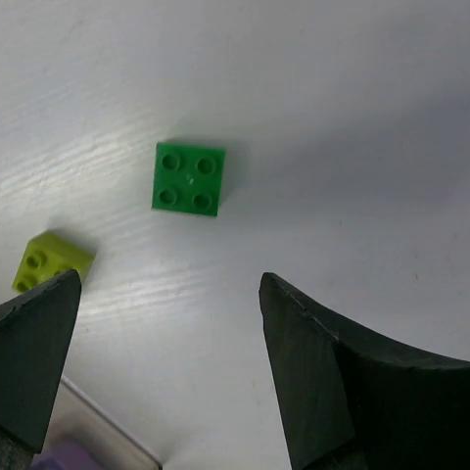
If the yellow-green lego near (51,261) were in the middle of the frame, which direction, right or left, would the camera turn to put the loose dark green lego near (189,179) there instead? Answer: right
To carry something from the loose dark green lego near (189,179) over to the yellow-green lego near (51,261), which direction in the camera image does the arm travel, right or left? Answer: left
